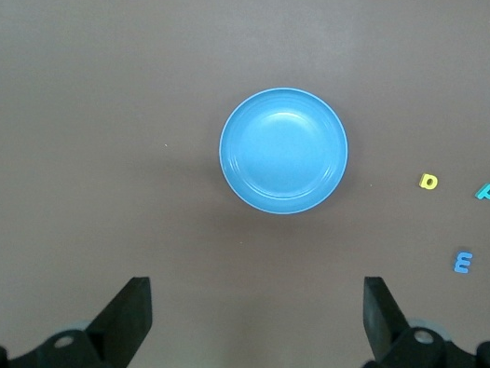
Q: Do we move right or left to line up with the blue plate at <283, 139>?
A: Right
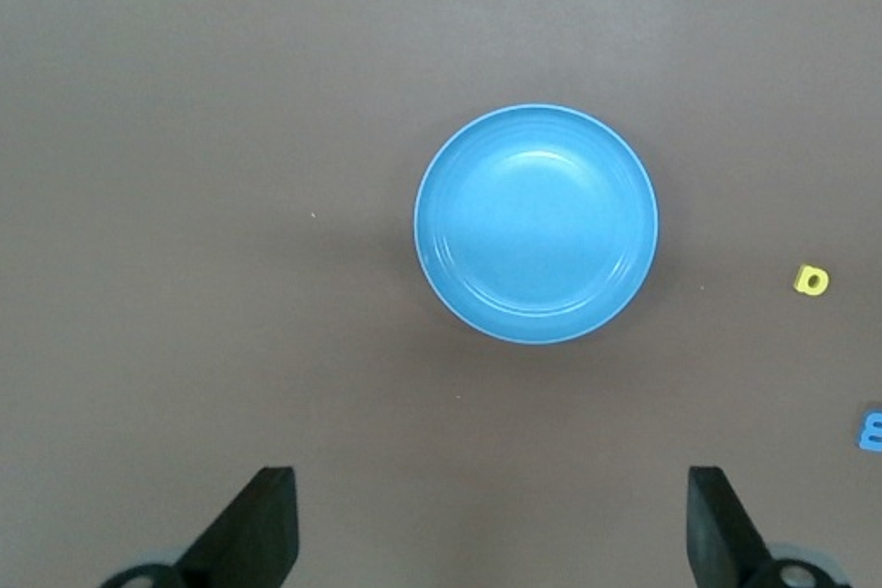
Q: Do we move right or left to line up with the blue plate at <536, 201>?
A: Right
